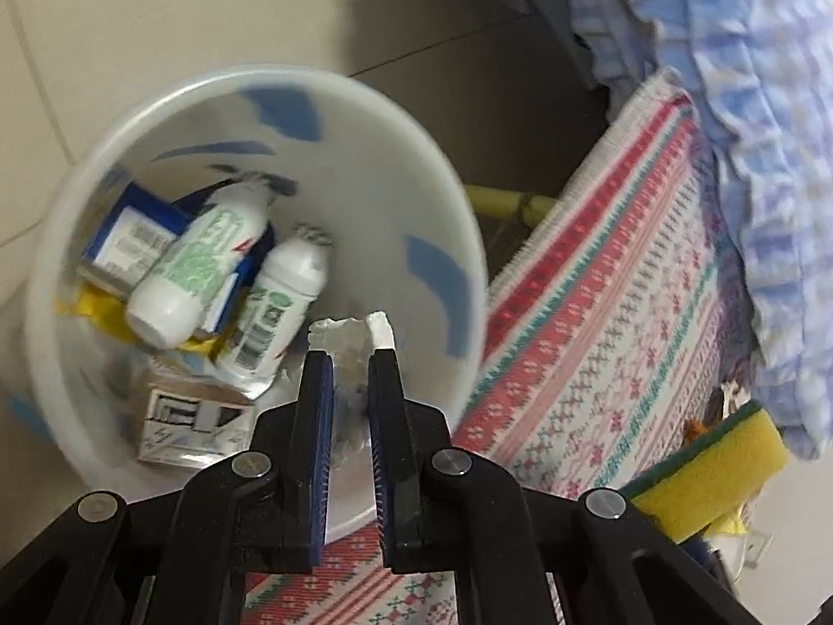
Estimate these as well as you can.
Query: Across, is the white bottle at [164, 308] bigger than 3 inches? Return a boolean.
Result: False
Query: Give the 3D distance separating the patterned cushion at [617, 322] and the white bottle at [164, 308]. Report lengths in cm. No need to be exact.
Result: About 25 centimetres.
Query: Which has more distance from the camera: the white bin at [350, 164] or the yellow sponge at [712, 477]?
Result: The white bin.
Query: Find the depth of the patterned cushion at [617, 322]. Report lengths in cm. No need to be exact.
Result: About 27 centimetres.
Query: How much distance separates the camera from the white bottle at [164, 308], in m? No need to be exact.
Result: About 0.24 metres.
